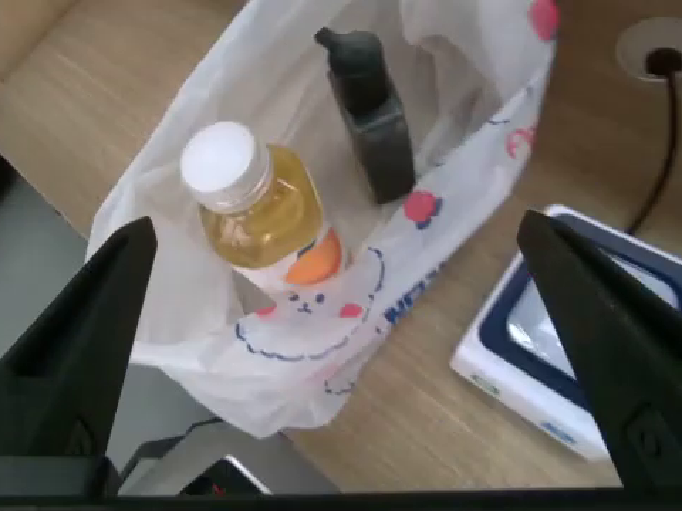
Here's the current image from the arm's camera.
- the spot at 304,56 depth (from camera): 31.4 cm
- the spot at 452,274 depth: 34.7 cm
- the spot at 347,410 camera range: 32.6 cm
